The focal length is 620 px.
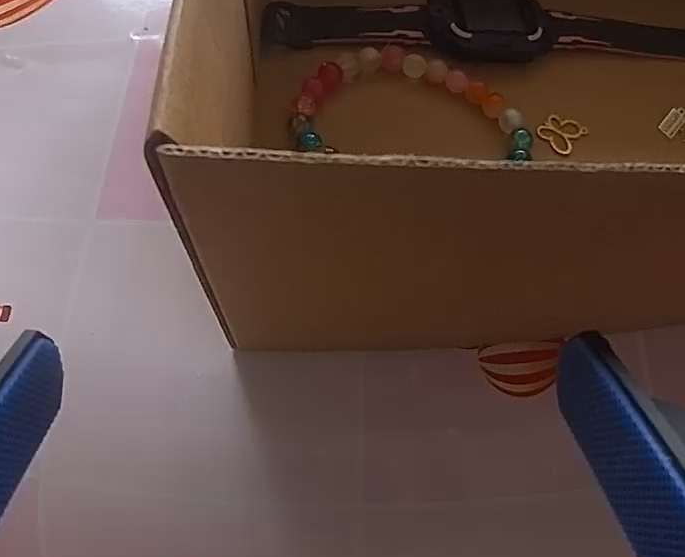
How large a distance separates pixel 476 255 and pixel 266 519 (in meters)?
0.106

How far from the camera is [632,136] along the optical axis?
237mm

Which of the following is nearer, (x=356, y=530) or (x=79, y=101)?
(x=356, y=530)

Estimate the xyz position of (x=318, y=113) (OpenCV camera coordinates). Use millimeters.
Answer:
(-9, -65, 238)

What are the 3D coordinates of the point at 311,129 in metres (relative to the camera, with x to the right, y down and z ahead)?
(-0.012, -0.057, 0.232)

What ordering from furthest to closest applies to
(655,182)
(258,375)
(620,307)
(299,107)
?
(299,107) > (258,375) > (620,307) > (655,182)

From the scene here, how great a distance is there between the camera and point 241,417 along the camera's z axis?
19.2cm

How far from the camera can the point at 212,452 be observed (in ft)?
0.613

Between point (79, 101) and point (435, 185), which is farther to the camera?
point (79, 101)

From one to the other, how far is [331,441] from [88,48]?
0.202 metres

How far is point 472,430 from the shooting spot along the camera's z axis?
0.192 meters

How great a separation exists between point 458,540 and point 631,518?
4.06 inches

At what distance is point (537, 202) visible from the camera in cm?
11.0

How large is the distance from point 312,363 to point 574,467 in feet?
0.307

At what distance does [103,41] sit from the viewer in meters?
0.253

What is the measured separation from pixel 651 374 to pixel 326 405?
0.372ft

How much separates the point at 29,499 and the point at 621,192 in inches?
7.56

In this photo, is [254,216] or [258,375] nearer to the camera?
[254,216]

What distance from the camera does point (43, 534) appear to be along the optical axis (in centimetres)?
17.3

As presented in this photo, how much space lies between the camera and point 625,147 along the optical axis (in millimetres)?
235

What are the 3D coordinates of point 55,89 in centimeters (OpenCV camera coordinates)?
(-12.7, -8.0, 24.2)

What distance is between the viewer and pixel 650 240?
5.03 inches

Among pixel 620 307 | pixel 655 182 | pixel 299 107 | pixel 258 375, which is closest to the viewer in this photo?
pixel 655 182
